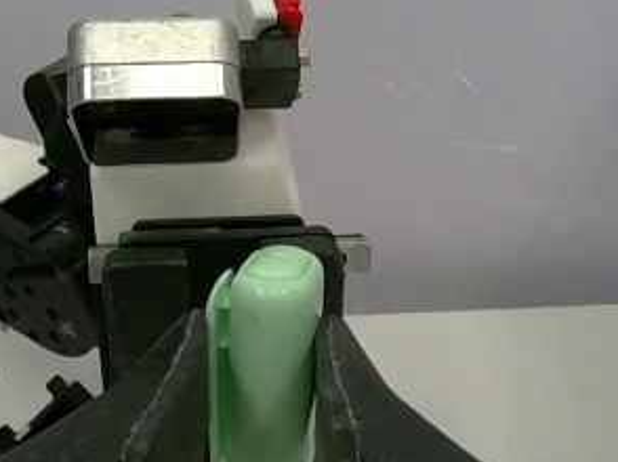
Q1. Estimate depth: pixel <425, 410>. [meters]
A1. Approximately 0.664 meters.

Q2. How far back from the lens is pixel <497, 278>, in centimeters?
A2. Its depth is about 79.6 centimeters.

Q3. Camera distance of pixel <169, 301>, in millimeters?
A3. Looks like 213 millimeters.

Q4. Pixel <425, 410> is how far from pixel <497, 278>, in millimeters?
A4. Around 186 millimeters.

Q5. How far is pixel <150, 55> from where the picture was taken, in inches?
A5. 7.7 inches from the camera.

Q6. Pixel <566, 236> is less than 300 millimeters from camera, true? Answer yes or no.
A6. No.

